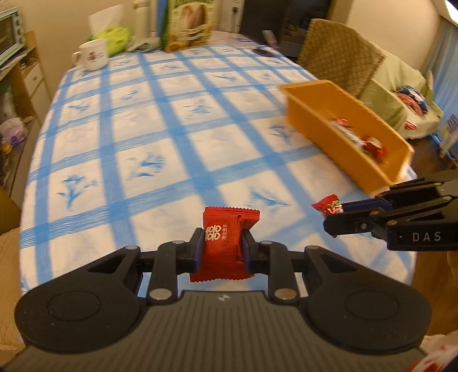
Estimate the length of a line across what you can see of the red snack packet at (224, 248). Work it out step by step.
Actual size ≈ 5.4 cm
Edge pixels: (221, 279), (229, 207)
Size in the image = √((229 − 221)² + (279 − 207)²) = 72 px
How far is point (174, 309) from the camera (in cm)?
5.3
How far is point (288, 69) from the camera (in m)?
0.60
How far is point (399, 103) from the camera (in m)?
1.28
